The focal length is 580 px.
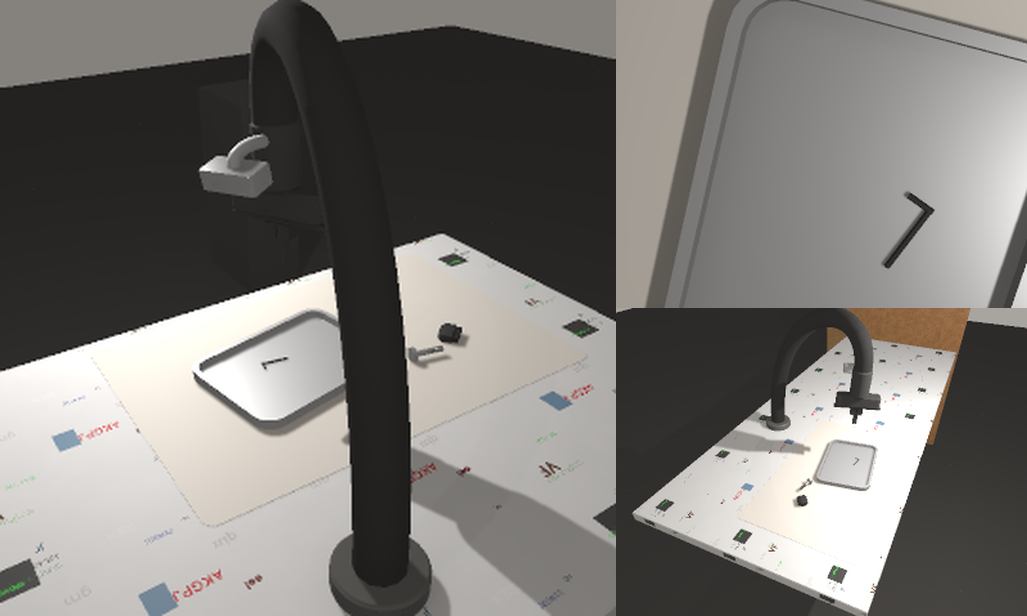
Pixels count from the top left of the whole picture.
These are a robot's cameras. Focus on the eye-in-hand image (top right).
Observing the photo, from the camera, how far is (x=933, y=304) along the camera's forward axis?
27.3cm

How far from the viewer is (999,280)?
269 millimetres

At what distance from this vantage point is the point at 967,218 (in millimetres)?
266

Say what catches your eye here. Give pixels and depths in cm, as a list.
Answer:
- tray (837, 211): 27.1 cm
- hex key (912, 231): 26.6 cm

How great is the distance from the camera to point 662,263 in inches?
11.22

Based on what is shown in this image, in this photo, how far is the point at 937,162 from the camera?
0.26m

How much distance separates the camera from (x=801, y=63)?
26.3cm

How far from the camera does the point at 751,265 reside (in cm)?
27.8
